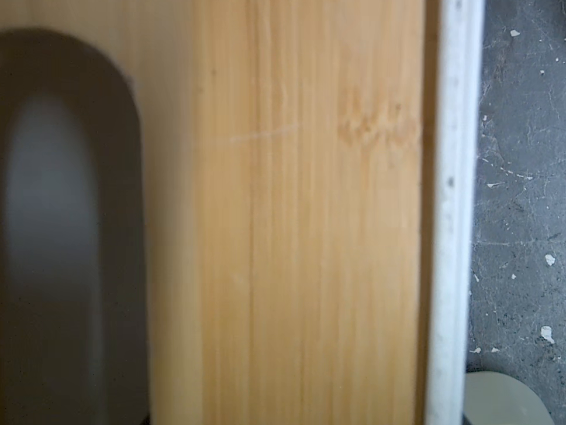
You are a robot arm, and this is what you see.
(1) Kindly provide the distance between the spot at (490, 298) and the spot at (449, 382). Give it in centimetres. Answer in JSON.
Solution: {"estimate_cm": 27.3}
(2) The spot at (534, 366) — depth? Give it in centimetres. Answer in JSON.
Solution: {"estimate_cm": 29.7}
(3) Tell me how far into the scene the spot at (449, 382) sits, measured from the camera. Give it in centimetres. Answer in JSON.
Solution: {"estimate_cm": 6.2}
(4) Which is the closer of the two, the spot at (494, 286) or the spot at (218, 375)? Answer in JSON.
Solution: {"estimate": "spot at (218, 375)"}
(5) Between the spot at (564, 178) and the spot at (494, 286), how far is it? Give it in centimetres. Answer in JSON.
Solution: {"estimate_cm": 8.9}
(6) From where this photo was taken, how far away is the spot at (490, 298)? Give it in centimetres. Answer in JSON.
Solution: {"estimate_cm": 29.8}
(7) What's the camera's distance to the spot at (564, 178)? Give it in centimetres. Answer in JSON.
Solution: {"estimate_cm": 27.1}
